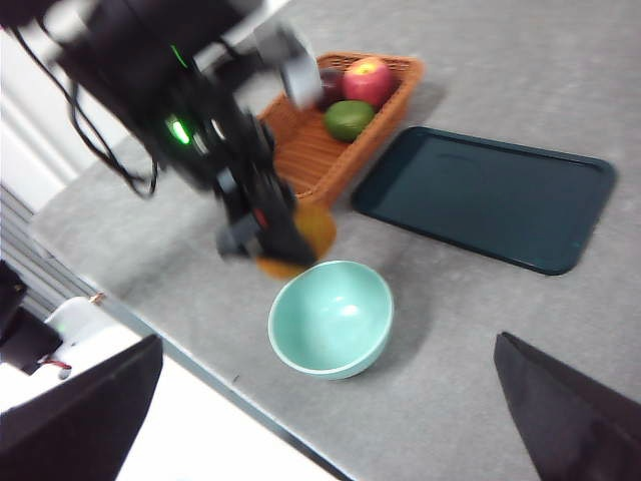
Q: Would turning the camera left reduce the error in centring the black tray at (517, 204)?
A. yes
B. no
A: B. no
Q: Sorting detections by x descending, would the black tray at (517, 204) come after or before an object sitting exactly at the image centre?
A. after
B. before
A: B. before
